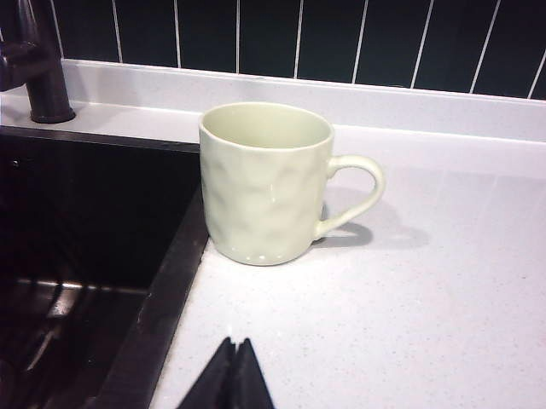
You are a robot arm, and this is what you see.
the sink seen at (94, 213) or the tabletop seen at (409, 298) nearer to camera tabletop
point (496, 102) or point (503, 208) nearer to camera point (503, 208)
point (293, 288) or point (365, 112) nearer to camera point (293, 288)
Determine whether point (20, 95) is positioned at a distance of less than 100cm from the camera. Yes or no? yes
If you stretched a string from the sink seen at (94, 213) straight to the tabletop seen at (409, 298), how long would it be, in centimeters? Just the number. 37.0
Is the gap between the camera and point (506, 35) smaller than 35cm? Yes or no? no
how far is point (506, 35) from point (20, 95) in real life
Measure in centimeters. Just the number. 63.6
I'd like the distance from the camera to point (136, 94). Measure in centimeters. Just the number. 53.3
